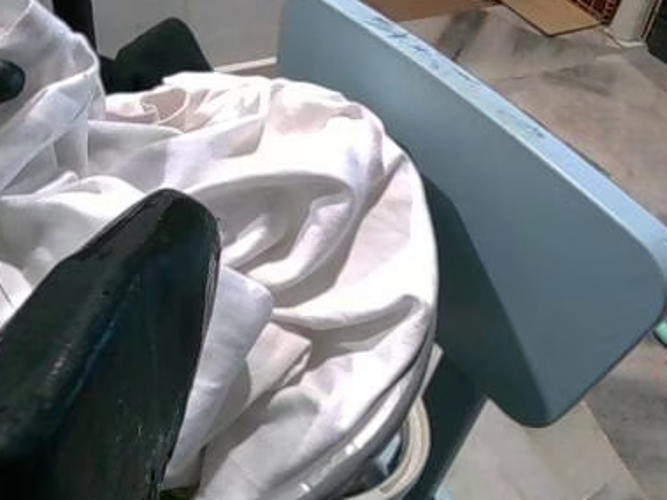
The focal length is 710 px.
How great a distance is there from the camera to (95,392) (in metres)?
0.067

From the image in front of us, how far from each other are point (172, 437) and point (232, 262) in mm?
269

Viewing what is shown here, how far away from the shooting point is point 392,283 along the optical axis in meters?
0.377

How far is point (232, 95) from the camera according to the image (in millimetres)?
446

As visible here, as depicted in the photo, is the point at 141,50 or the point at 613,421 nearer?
the point at 141,50

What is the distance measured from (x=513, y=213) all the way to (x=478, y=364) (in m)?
0.122

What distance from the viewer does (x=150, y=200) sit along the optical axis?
0.097 metres

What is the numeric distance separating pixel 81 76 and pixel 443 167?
9.25 inches

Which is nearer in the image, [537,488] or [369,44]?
[369,44]

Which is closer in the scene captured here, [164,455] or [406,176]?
[164,455]

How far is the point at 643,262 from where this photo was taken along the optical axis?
0.361 meters

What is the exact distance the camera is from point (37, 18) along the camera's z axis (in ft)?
1.086

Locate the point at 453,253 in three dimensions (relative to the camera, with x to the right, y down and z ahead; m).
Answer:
(0.083, 0.002, 0.489)

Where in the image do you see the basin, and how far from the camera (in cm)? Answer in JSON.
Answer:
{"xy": [295, 493], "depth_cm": 31.3}

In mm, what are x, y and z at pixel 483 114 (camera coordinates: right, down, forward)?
(95, -85, 439)

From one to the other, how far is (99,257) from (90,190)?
266mm

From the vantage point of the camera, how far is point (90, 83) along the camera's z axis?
1.168 ft

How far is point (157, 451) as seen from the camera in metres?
0.084
